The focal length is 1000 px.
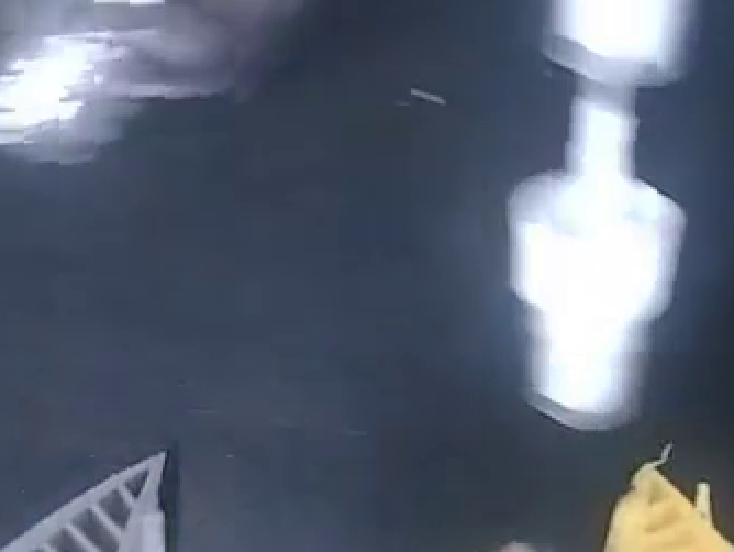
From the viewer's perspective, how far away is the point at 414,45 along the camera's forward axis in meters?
0.178

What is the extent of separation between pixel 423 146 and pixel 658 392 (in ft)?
0.225

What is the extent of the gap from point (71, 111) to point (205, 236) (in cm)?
3.3

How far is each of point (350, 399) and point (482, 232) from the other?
0.138ft

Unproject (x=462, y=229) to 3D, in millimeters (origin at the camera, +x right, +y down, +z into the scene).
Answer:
(18, -8, 189)

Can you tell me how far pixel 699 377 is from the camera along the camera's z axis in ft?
0.660

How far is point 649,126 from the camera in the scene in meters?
0.185

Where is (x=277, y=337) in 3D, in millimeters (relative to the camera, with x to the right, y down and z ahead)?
(-17, 12, 194)

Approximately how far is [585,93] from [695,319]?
0.049 metres

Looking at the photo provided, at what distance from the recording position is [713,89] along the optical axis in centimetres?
18.3

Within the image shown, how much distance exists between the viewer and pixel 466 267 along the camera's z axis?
192 mm

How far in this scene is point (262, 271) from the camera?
190mm

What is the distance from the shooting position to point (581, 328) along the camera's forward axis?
0.190 metres

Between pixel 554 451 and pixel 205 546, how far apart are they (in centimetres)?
7.6

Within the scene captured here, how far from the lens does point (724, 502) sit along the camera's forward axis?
211 mm

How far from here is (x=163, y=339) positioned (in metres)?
0.193

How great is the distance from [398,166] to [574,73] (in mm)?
34

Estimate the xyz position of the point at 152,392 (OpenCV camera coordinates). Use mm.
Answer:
(-43, 23, 197)
